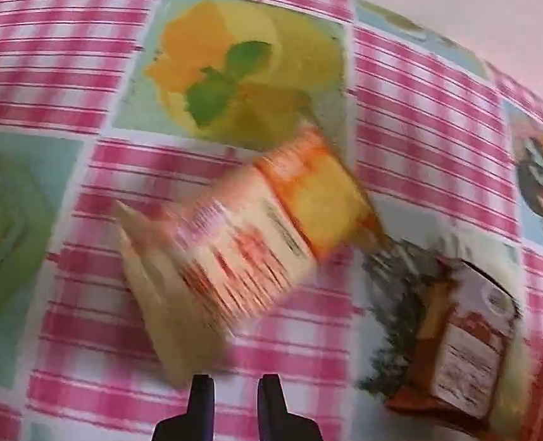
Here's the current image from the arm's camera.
**Question:** How far is point x=192, y=34 from me, looking through this camera? Answer in millimetres. Just the number.
**Answer:** 201

**Question:** What's the 3D distance point x=444, y=219 to point x=192, y=34? Answer in millimetres. Just the number.
**Answer:** 171

**Question:** Depth of point x=266, y=194 from the viewer? Answer in millimetres. Just the number.
**Answer:** 128

**Question:** Of point x=380, y=11 and point x=474, y=379, which has the smaller depth?
**Answer:** point x=474, y=379

**Question:** Of the two, point x=193, y=224 and point x=444, y=219, which is closest to the camera?
**Answer:** point x=193, y=224

**Question:** how far between point x=380, y=11 and point x=266, y=194
Answer in millimetres. Just the number.
**Answer:** 214

**Question:** How far off is point x=209, y=32 from whoever took this picture? Answer in millimetres. Just the number.
**Answer:** 204

